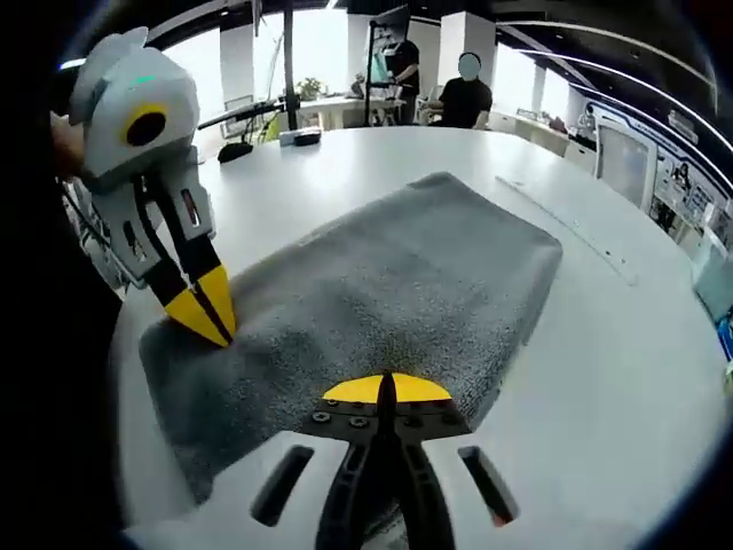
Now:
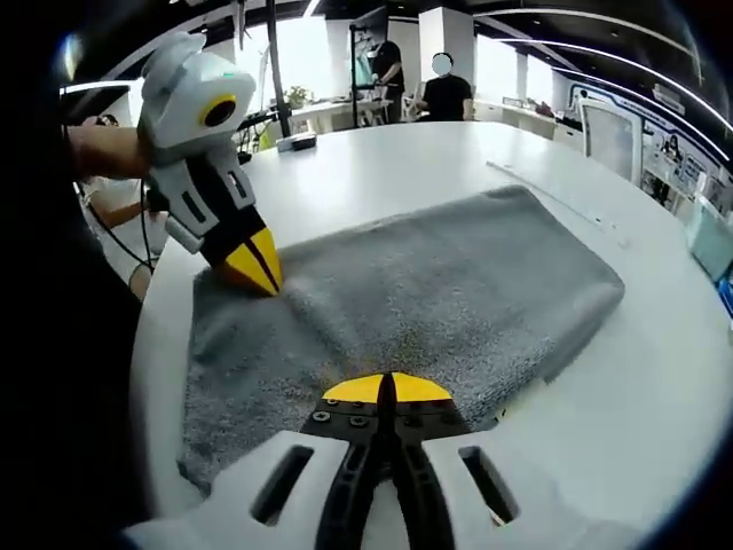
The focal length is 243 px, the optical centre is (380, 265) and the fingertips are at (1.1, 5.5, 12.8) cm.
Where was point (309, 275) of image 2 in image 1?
[293, 280]
